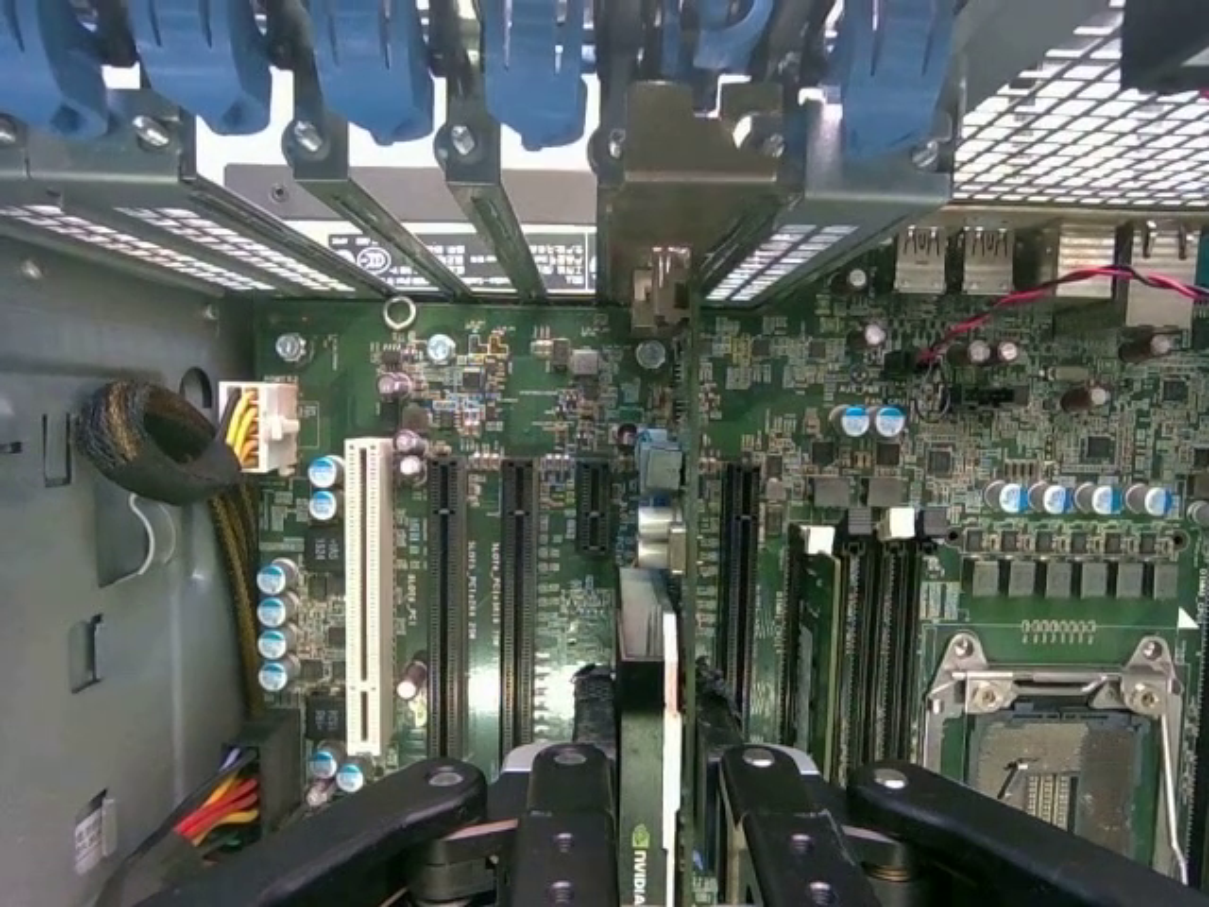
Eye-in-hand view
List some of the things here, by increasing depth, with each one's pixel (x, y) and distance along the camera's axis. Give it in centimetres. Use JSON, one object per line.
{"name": "blue plastic clip", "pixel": [890, 59], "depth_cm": 8.4}
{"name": "blue plastic clip", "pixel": [373, 70], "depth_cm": 8.4}
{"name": "blue plastic clip", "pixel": [208, 59], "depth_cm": 8.4}
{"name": "blue plastic clip", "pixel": [51, 80], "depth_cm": 8.5}
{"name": "blue plastic clip", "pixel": [535, 87], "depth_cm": 8.6}
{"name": "blue plastic clip", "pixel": [722, 46], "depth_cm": 8.9}
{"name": "black cable bundle", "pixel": [146, 439], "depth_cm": 14.7}
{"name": "white power connector", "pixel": [274, 420], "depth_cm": 19.0}
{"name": "white PCI slot", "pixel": [369, 462], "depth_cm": 19.7}
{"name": "blue capacitor", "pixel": [847, 420], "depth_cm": 20.2}
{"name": "blue capacitor", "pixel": [280, 575], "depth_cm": 20.4}
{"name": "blue capacitor", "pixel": [274, 611], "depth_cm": 20.4}
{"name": "black expansion slot", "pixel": [446, 480], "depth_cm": 20.7}
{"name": "black expansion slot", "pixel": [592, 477], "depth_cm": 20.7}
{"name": "black expansion slot", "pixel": [739, 548], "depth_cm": 20.8}
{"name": "black expansion slot", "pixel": [518, 477], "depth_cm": 20.9}
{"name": "green motherboard", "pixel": [994, 579], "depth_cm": 21.0}

